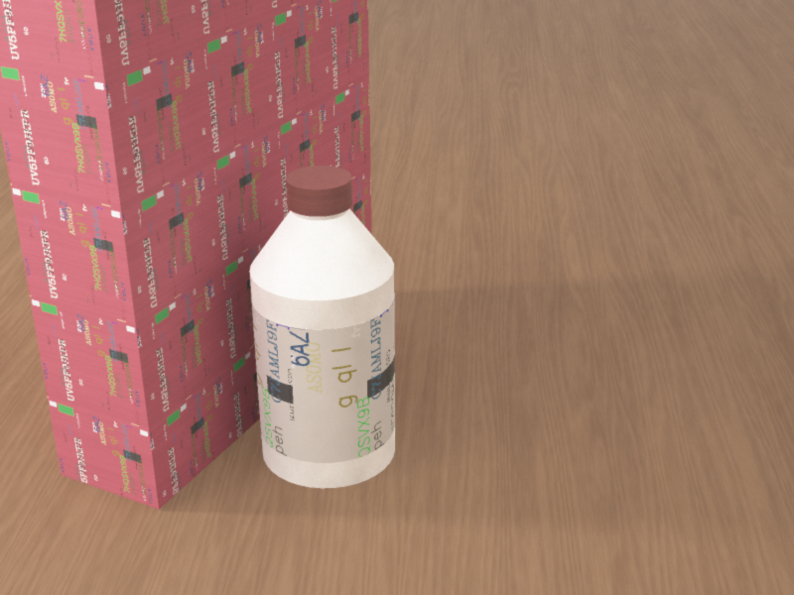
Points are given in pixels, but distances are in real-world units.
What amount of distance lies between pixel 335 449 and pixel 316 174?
0.132 m

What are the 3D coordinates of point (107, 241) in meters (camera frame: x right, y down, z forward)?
(-0.122, -0.024, 0.474)

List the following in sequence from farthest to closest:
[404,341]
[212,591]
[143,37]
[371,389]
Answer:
[404,341], [371,389], [212,591], [143,37]

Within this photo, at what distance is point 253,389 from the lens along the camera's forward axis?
1.933 ft

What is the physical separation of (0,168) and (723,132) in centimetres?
62.7

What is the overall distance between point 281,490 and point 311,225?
13.4 cm

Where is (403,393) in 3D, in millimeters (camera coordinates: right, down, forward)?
(4, 53, 625)

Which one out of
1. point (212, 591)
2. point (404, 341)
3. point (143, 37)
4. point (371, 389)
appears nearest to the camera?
point (143, 37)

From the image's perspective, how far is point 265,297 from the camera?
51.3 centimetres

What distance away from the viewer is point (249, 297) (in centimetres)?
56.7

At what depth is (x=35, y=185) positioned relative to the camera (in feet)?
1.576

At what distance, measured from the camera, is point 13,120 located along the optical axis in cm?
47.0

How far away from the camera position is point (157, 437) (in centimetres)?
52.0

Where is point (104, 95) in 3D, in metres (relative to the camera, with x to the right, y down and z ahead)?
(-0.114, -0.079, 0.441)

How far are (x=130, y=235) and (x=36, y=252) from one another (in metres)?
0.055

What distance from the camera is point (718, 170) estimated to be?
92.7cm

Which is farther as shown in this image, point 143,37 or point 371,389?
point 371,389

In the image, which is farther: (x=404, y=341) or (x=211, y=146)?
(x=404, y=341)

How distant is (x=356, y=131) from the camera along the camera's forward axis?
2.073 feet

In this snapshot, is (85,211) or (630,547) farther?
(630,547)

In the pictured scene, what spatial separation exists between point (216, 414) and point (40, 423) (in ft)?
0.352

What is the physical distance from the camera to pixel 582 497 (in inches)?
21.34

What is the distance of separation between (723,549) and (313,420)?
19.6cm
